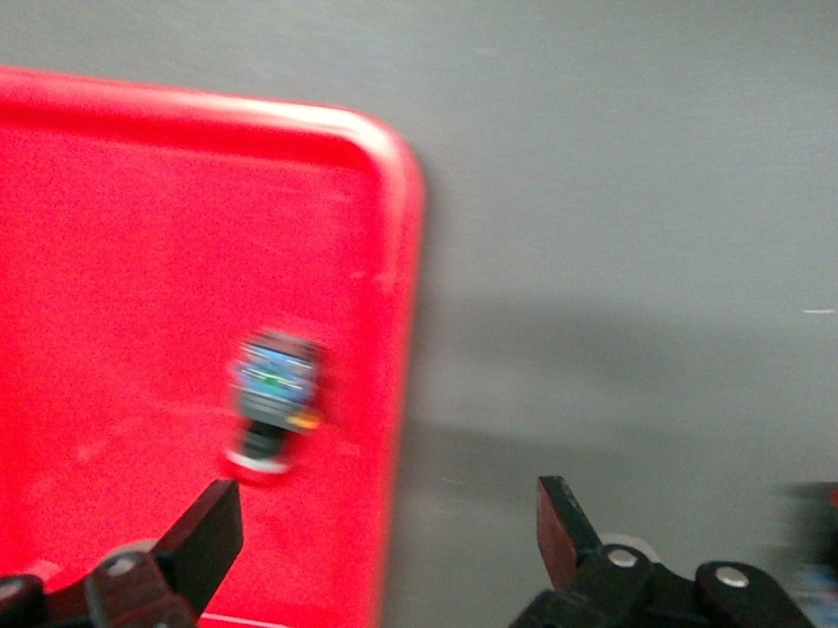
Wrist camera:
**Question:** alignment move for the red tray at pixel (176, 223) in cm?
**Answer:** 11.8 centimeters left / 10.3 centimeters up

**Question:** Would the gripper still be short of the red tray after advancing 15 centimeters in the direction it points? True or false?
**Answer:** False

